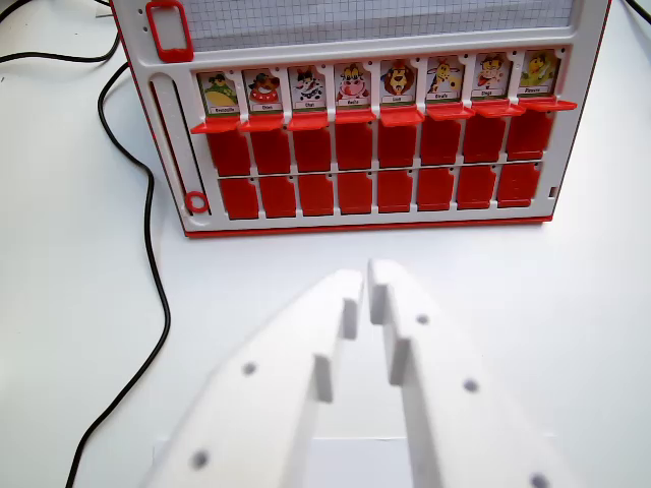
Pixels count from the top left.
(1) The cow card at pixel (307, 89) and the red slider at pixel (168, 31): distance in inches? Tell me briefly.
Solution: Roughly 3.7 inches.
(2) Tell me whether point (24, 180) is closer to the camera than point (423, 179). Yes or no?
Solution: no
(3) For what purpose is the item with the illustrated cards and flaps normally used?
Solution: Playing a guessing game
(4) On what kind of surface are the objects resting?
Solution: The objects are resting on a plain white surface.
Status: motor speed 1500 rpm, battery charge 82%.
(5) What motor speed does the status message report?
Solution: The reported motor speed is 1500 rpm.
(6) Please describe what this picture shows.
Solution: A white two-fingered gripper points towards a red-and-white game board with a row of cartoon character cards and red flaps, and black cables lie nearby.
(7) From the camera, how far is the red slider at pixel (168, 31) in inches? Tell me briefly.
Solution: Close to 8.9 inches.
